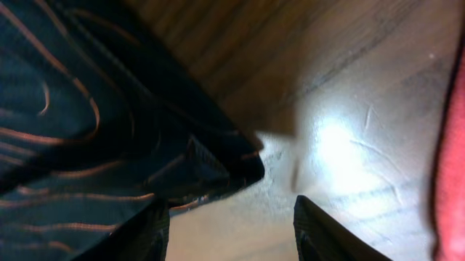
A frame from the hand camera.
From the hand's current position, the coral-red garment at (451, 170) is to the right.
Measured from the camera, the coral-red garment is 8.3 cm away.
